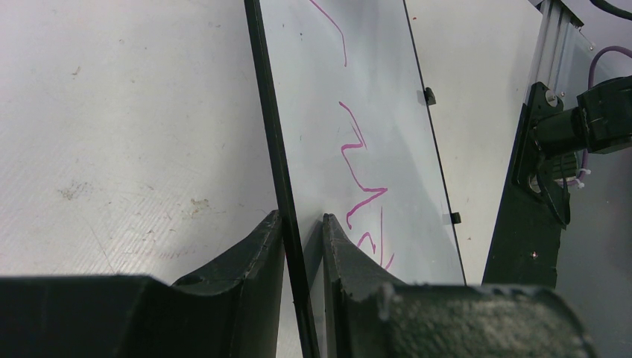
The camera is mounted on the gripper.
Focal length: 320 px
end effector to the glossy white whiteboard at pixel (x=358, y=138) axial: 73 millimetres.
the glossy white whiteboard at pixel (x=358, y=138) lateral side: Right.
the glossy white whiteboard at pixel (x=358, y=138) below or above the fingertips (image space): Above.
